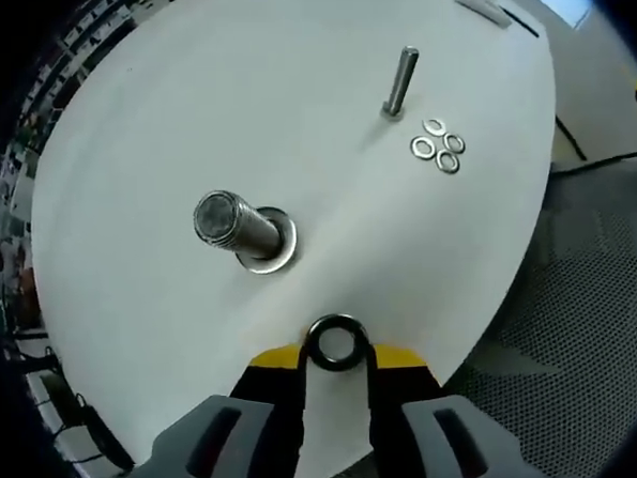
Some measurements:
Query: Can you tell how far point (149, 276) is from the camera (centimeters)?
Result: around 13.9 cm
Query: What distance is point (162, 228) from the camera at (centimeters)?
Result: around 14.4 cm
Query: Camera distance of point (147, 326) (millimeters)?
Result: around 133 mm
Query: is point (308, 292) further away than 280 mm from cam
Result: no
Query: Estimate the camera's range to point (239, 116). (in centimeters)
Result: around 15.4 cm
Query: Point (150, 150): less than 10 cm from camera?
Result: no
